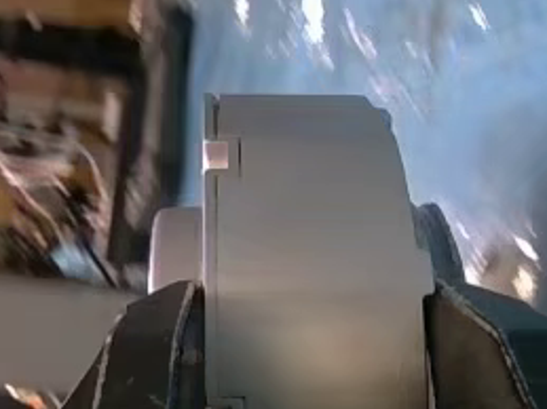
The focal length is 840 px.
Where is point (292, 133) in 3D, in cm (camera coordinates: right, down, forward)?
(0.2, -0.9, 11.1)

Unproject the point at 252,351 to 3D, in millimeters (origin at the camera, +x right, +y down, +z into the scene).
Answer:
(-2, 16, 90)

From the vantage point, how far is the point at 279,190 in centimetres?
10.3

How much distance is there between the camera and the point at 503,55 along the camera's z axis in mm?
176

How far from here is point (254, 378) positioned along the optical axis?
0.090 metres

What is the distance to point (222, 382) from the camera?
90 mm

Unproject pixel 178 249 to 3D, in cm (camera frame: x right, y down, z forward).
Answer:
(-1.3, 0.6, 11.4)

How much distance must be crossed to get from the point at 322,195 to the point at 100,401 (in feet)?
0.134

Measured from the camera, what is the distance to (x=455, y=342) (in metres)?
0.087

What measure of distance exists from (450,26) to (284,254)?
12.1 cm

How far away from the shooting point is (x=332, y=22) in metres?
0.285

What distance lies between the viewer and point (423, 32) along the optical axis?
0.700 ft

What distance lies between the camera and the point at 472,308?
84 mm

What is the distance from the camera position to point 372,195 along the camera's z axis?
0.337 ft
